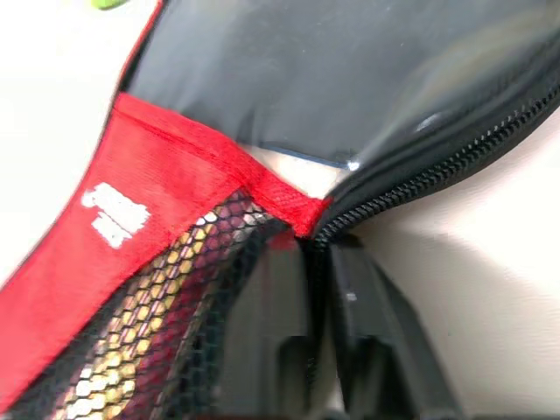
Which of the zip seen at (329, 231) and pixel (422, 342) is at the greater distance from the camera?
the zip seen at (329, 231)
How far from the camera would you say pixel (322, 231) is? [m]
roughly 0.084 m
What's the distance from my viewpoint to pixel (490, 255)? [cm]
roughly 8.5 cm
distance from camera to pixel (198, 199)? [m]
roughly 0.109 m
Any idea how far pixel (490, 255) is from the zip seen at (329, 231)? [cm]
roughly 4.1 cm
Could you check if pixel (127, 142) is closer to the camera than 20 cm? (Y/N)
Y
